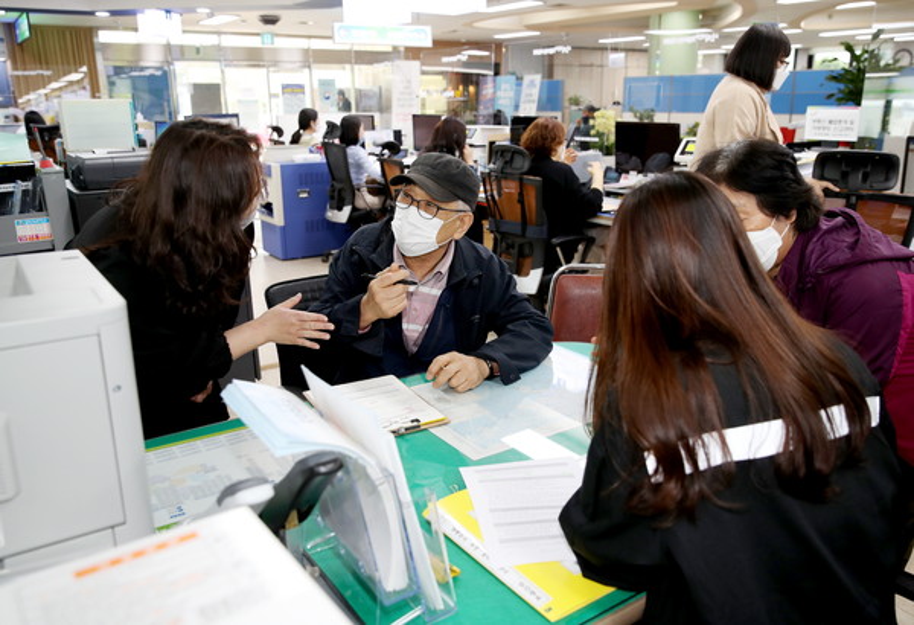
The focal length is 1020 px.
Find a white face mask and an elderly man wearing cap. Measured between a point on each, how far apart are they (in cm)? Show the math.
White face mask: pixel (416, 230), depth ≈ 202.4 cm
Elderly man wearing cap: pixel (428, 291), depth ≈ 206.3 cm
Difference across the image ≈ 12.2 cm
Depth difference = 206.3 − 202.4 = 3.9 cm
Distance = √(difference across the image² + depth difference²) = √(12.2² + 3.9²) = 12.8 cm
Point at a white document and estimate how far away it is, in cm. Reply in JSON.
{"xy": [393, 464], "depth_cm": 120.9}
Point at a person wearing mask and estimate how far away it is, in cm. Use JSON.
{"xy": [189, 272], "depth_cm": 178.2}
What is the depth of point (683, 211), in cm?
134.3
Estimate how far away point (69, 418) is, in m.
1.15
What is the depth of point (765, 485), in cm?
128.8
